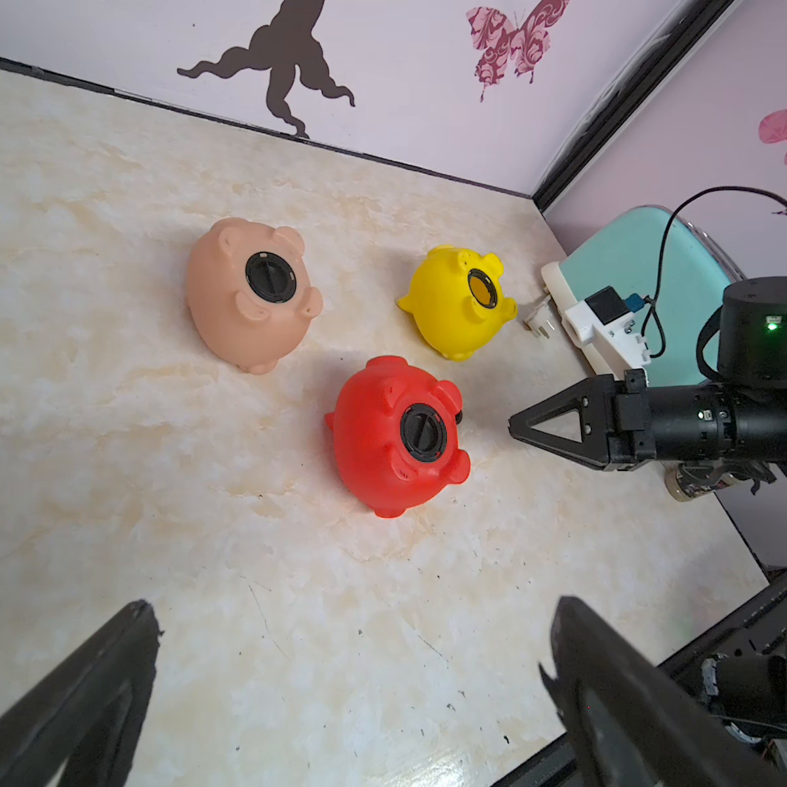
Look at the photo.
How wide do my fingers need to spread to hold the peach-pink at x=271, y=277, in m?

0.099m

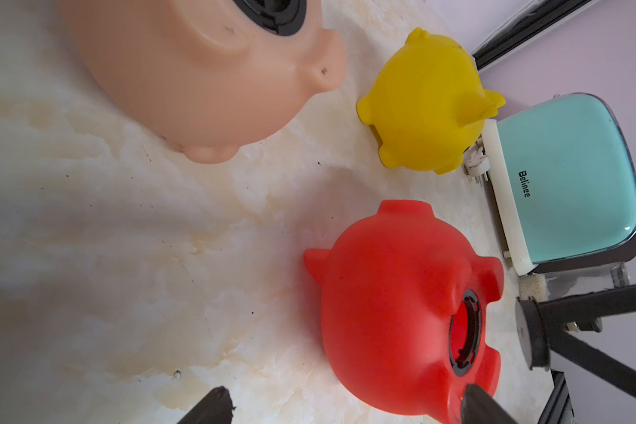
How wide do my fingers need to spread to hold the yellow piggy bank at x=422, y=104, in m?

0.108m

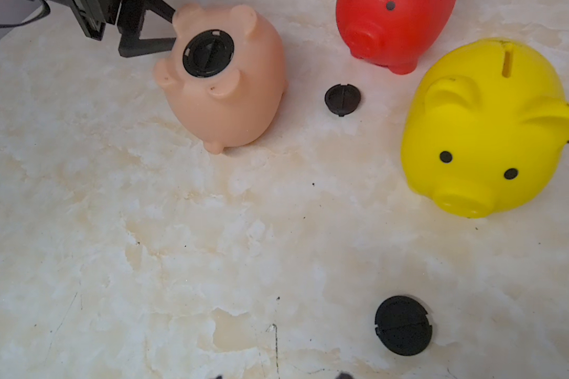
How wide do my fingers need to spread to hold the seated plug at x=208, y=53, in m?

0.044m

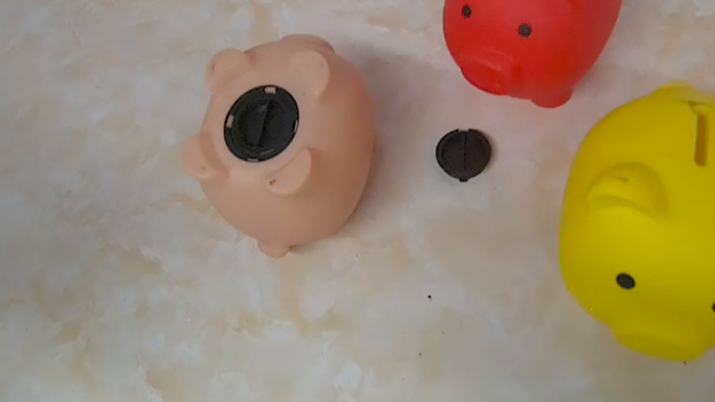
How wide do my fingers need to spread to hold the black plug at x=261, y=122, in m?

0.042m

